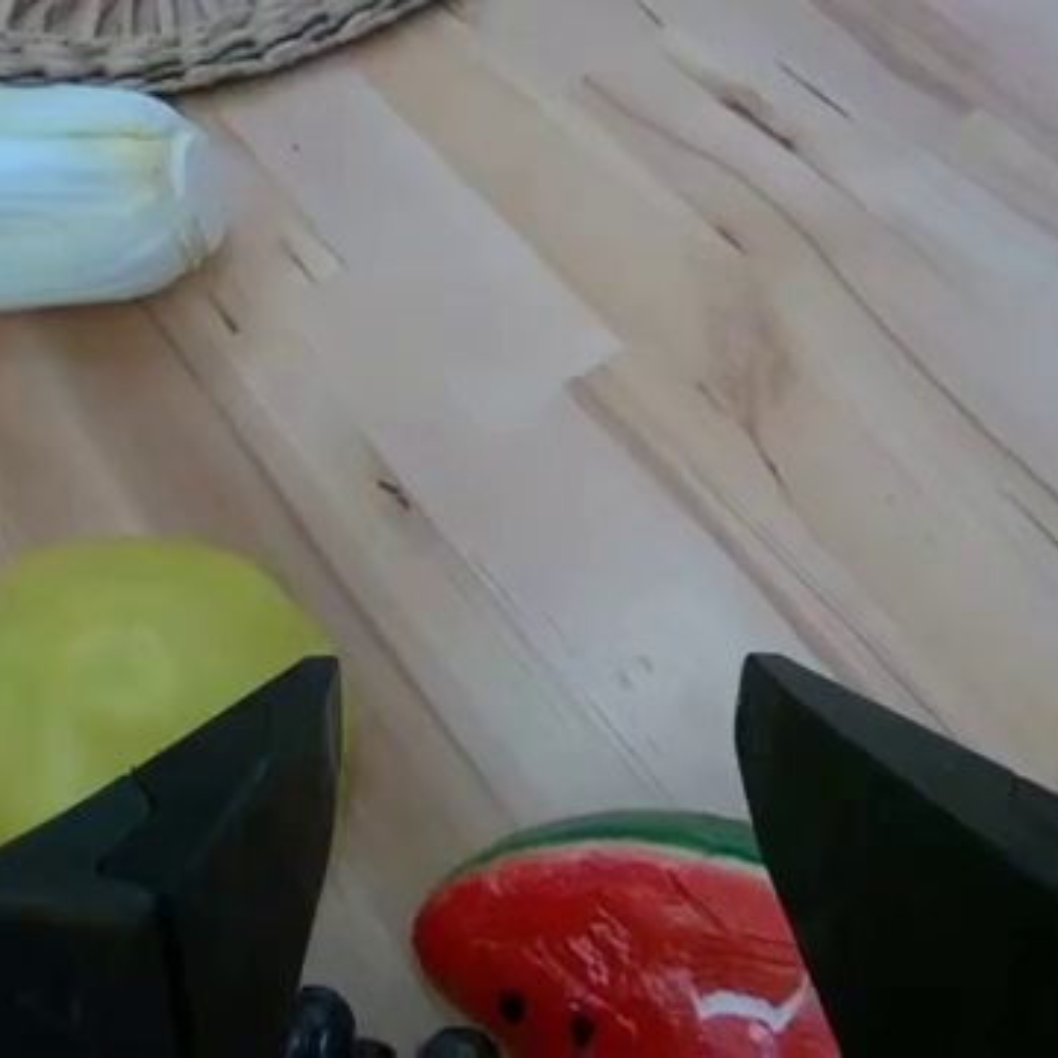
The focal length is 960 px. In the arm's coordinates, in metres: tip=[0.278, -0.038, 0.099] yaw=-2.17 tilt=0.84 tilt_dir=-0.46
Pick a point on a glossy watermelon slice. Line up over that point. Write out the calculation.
Glossy watermelon slice: pixel (606, 941)
Where the gripper would land: (581, 819)
Gap right in the picture ≈ 0.003 m
Gap up in the picture ≈ -0.021 m
Picture right, in the arm's axes = (cos(yaw), sin(yaw)) = (cos(-2.17), sin(-2.17)) = (-0.564, -0.826)
Picture up, in the arm's axes = (-sin(yaw), cos(yaw)) = (0.826, -0.564)
Move = gap right × picture right + gap up × picture up = 0.003 × (-0.564, -0.826) + (-0.021) × (0.826, -0.564) = (-0.019, 0.009) m
Goal = tip + move = (0.278, -0.038) + (-0.019, 0.009) = (0.259, -0.029) m
Length of the move = √((-0.019)² + 0.009²) = 0.021 m
Lined up to begin with (within 0.02 m)? 0.021 ≥ 0.02, so no
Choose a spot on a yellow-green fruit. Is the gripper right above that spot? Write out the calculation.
Yellow-green fruit: pixel (104, 677)
Where the gripper would land: (581, 819)
Gap right in the picture ≈ -0.075 m
Gap up in the picture ≈ 0.018 m
Picture right, in the arm's axes = (cos(yaw), sin(yaw)) = (cos(-2.17), sin(-2.17)) = (-0.564, -0.826)
Picture up, in the arm's axes = (-sin(yaw), cos(yaw)) = (0.826, -0.564)
Move = gap right × picture right + gap up × picture up = -0.075 × (-0.564, -0.826) + 0.018 × (0.826, -0.564) = (0.057, 0.052) m
Goal = tip + move = (0.278, -0.038) + (0.057, 0.052) = (0.335, 0.014) m
Length of the move = √(0.057² + 0.052²) = 0.077 m
Lined up (within 0.02 m)? 0.077 ≥ 0.02, so no
